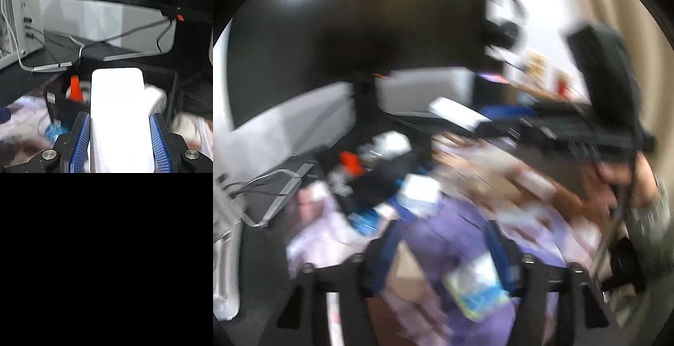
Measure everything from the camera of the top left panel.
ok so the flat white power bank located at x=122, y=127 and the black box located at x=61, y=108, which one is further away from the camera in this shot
the black box
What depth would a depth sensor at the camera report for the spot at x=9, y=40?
about 18.1 inches
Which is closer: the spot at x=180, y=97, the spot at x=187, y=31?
the spot at x=180, y=97
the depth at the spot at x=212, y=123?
about 11.5 inches
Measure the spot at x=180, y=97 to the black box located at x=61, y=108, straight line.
about 6.7 inches
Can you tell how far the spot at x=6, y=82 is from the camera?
about 15.9 inches
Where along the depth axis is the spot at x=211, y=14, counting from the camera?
about 8.9 inches
